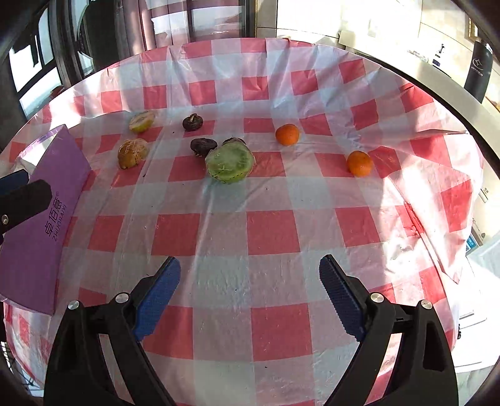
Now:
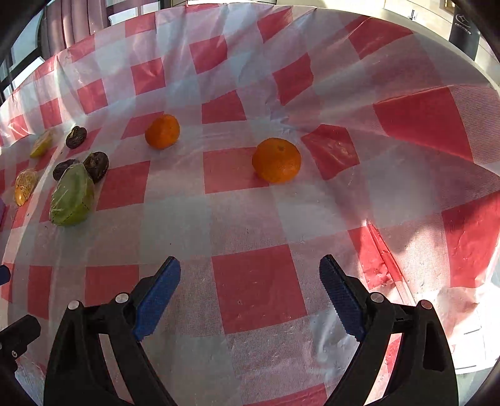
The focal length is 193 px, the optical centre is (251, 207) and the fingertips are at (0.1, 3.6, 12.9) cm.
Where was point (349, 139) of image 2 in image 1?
[396, 156]
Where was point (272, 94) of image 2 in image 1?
[350, 121]
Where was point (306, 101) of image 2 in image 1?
[373, 131]
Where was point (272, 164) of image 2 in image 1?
[357, 166]
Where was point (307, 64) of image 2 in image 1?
[374, 107]
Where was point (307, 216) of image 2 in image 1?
[374, 195]
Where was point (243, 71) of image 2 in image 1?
[329, 101]
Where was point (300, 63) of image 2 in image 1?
[369, 105]
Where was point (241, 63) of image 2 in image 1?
[328, 95]
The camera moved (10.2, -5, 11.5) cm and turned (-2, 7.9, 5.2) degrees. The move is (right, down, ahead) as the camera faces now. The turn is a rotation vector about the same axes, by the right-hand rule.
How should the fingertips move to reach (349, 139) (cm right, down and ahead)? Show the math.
Same point in image 1: (396, 156)
Lens distortion: too large to triangulate
Estimated depth ≈ 14.5 cm
Right of the camera ≈ 8.6 cm
Down from the camera ≈ -5.9 cm
Offset = (right, down, depth) - fingertips = (8.6, -5.9, 14.5) - (0.1, 3.6, 12.9) = (8.5, -9.5, 1.6) cm
Would the fingertips close on that exact spot? no
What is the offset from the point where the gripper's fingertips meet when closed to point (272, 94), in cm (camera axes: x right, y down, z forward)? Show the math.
Same point in image 1: (350, 121)
Lens distortion: too large to triangulate
Estimated depth ≈ 20.8 cm
Right of the camera ≈ 2.7 cm
Down from the camera ≈ -13.9 cm
Offset = (right, down, depth) - fingertips = (2.7, -13.9, 20.8) - (0.1, 3.6, 12.9) = (2.6, -17.5, 7.9) cm
Would the fingertips close on that exact spot? no
